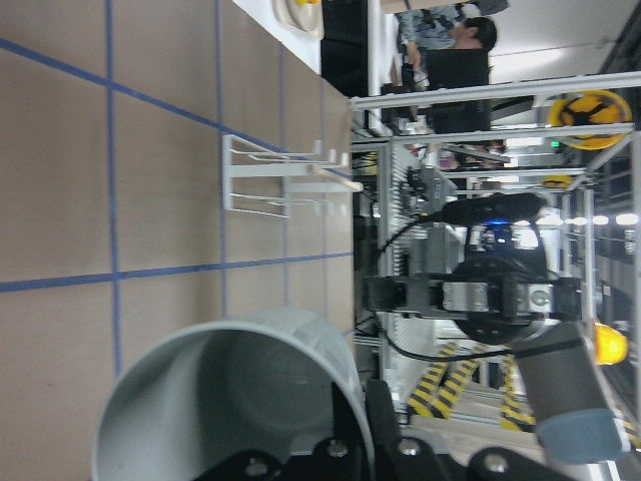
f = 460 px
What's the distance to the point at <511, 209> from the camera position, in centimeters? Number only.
37.9
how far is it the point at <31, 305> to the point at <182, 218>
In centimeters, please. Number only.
22.4
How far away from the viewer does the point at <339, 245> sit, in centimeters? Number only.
110.2
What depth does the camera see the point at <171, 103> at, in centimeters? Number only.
61.0
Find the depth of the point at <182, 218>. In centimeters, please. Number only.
63.2
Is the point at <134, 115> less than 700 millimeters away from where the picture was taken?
yes
